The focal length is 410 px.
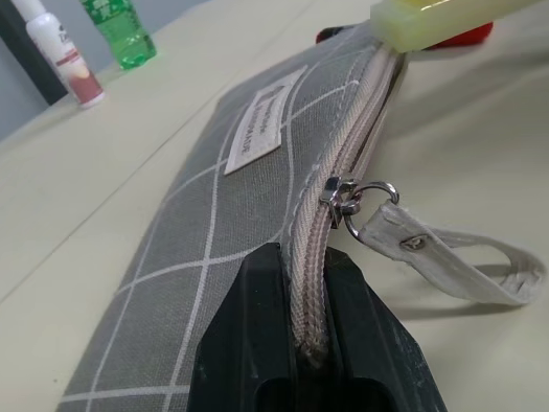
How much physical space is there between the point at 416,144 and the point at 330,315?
0.442ft

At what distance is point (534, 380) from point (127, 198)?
232 millimetres

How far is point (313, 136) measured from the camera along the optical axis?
12.8cm

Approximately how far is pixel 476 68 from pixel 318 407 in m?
0.210

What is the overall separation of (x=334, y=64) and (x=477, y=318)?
0.339 ft

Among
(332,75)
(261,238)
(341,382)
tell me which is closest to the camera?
(341,382)

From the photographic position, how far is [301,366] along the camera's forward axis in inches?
2.63

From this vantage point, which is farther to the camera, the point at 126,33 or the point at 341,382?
the point at 126,33

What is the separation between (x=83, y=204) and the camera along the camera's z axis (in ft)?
0.919

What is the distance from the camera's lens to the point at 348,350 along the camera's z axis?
0.061m

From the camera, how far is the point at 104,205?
0.266 meters

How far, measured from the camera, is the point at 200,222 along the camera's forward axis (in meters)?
0.147

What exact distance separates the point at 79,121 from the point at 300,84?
0.382m

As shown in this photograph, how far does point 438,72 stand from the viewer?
0.232 metres

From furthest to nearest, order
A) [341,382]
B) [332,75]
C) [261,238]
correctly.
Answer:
1. [332,75]
2. [261,238]
3. [341,382]

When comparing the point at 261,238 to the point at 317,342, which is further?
the point at 261,238

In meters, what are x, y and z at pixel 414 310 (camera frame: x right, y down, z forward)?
(0.040, 0.030, 0.120)

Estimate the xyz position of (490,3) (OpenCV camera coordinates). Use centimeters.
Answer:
(7.8, -7.3, 15.4)

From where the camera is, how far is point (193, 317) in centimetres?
11.7

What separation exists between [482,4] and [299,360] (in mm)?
148

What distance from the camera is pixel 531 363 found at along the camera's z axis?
98 millimetres

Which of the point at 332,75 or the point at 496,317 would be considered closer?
the point at 496,317

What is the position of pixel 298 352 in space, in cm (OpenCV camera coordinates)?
(0.4, 2.4, 6.7)
